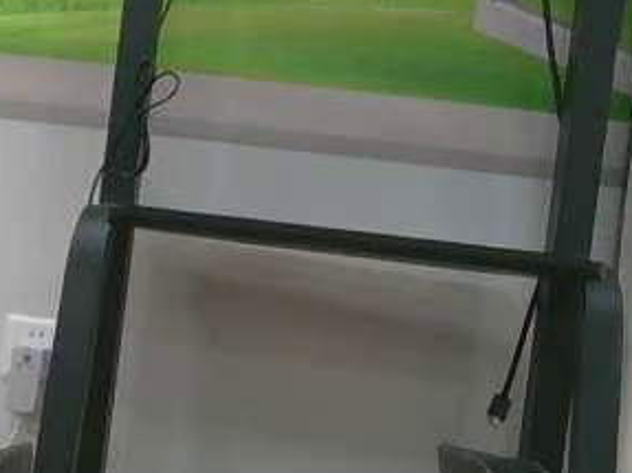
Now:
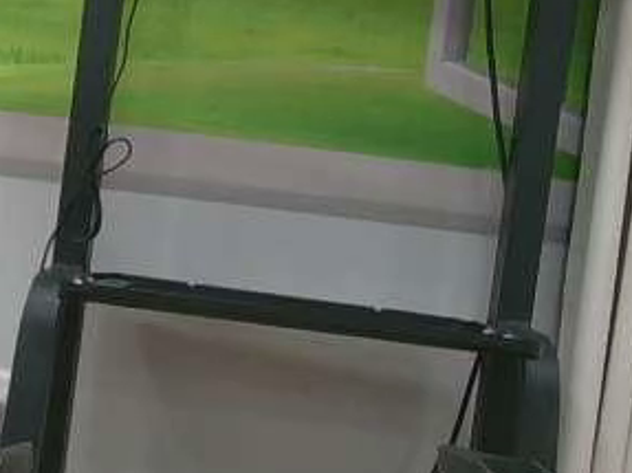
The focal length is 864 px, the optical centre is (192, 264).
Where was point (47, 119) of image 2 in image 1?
[94, 66]
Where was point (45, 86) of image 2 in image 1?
[91, 34]
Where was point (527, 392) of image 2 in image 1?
[588, 320]
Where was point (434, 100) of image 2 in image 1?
[485, 42]
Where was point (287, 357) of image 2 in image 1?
[335, 305]
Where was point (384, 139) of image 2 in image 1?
[433, 82]
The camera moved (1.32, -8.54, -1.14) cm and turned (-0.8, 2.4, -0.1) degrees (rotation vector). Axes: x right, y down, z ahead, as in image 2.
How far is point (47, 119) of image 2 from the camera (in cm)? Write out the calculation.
Same point in image 1: (94, 66)
Lens distortion: small
Corrected for the turn = (94, 66) rotated by (0.8, -2.4, 0.1) degrees = (57, 52)
Disparity in y = 52 - 119 = -67 px
Pixels from centre = 52 - 264 = -212 px
Depth = (focal length × move down - pixels from centre × move ahead) / disparity = (864 × (-8.54) - (-212) × (-1.14)) / (-67) = (-7378.56 - 241.68) / (-67) = -7620.24 / (-67) = 113.7 cm
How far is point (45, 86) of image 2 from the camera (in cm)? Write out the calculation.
Same point in image 1: (91, 34)
Lens distortion: small
Corrected for the turn = (91, 34) rotated by (0.8, -2.4, 0.1) degrees = (54, 19)
Disparity in y = 19 - 86 = -67 px
Pixels from centre = 19 - 264 = -245 px
Depth = (focal length × move down - pixels from centre × move ahead) / disparity = (864 × (-8.54) - (-245) × (-1.14)) / (-67) = (-7378.56 - 279.3) / (-67) = -7657.86 / (-67) = 114.3 cm
